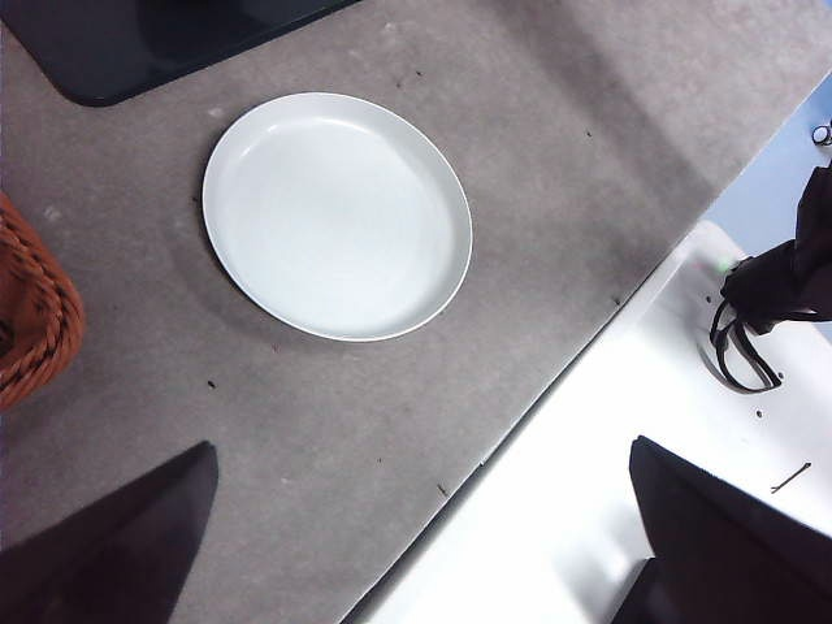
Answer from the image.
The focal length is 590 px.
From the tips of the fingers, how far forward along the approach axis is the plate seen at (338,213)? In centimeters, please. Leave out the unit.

30.9

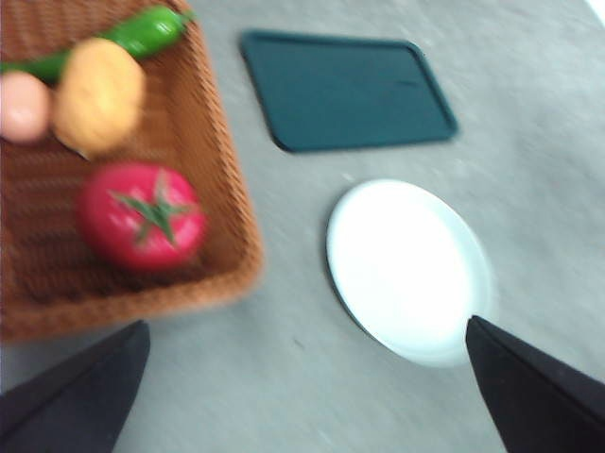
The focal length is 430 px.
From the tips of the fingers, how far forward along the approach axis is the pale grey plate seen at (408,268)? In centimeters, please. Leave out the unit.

29.4

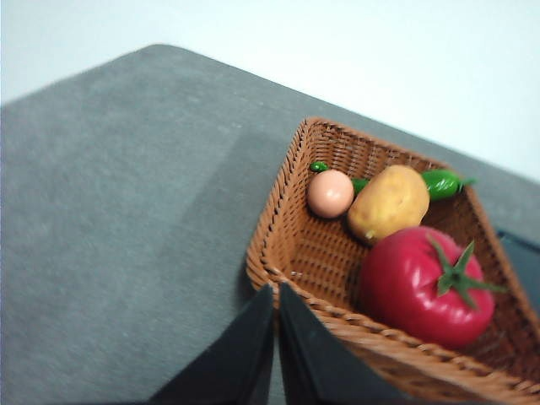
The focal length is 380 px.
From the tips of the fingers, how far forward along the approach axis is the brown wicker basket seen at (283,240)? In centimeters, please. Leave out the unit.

14.6

